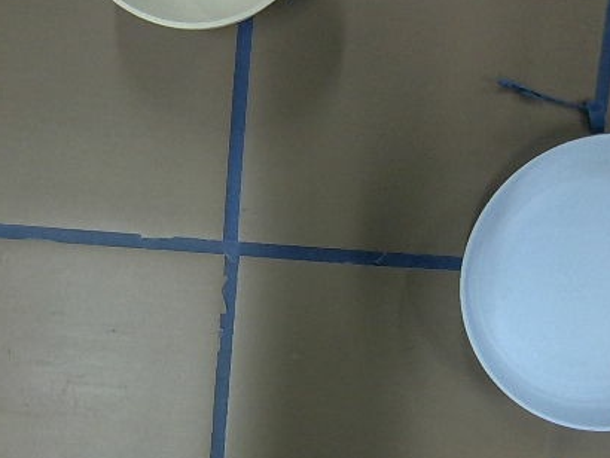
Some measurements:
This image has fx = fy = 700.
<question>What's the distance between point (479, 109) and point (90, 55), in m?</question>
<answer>around 0.263m</answer>
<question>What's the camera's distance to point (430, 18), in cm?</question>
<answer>around 47.1cm</answer>
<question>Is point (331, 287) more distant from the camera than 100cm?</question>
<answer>no</answer>
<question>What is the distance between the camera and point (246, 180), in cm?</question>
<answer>around 47.5cm</answer>
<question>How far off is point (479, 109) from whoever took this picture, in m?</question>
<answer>around 0.481m</answer>
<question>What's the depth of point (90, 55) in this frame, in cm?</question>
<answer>around 46.0cm</answer>
